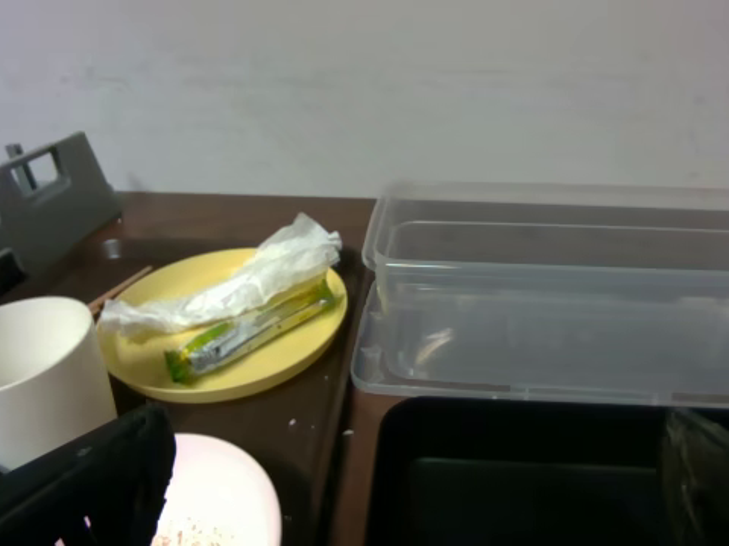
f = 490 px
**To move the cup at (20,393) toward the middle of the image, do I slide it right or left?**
right

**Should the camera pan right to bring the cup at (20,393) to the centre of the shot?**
no

